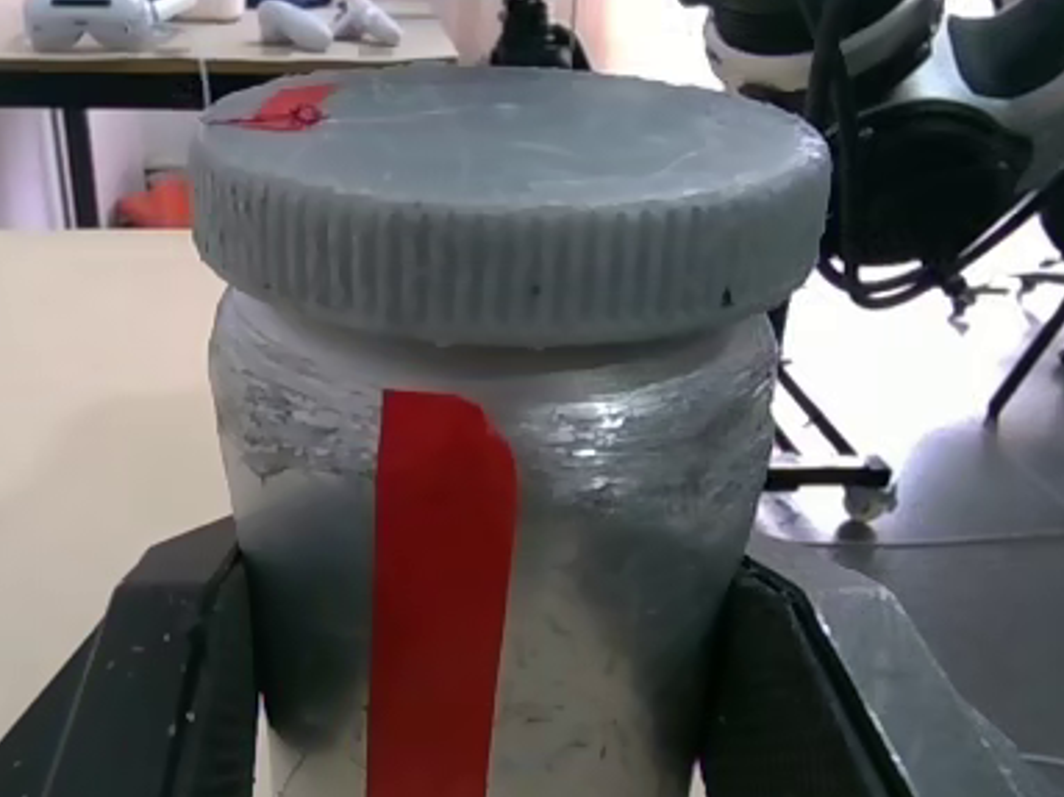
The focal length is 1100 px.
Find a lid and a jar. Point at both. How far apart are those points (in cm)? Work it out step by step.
Lid: pixel (509, 187), depth: about 6.6 cm
Jar: pixel (481, 731), depth: about 7.8 cm
Gap in the image plane: about 3.5 cm
Depth gap = 7.8 - 6.6 = 1.2 cm
Straight-line distance = sqrt(gap in the image plane^2 + depth gap^2) = sqrt(3.5^2 + 1.2^2) = 3.7 cm
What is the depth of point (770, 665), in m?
0.077
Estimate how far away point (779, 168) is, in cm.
7.0
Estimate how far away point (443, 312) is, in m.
0.065
